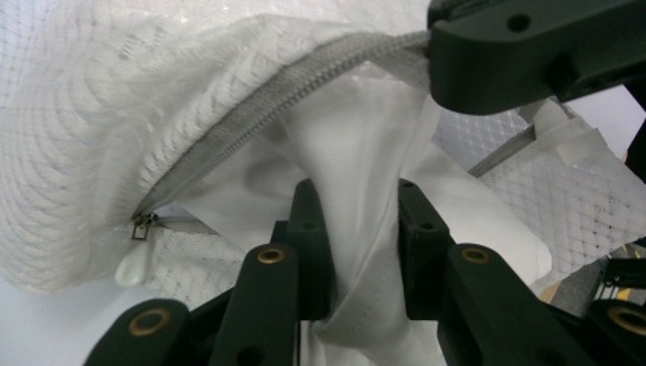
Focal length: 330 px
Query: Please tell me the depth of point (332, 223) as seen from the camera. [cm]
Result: 7.7 centimetres, roughly.
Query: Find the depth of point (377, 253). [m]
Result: It's 0.076 metres away.
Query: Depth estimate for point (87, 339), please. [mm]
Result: Roughly 142 millimetres.
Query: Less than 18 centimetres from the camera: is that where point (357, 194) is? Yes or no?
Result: Yes
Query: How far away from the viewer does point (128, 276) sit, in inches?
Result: Roughly 5.7 inches.
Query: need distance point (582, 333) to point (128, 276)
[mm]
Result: That's roughly 160 millimetres.
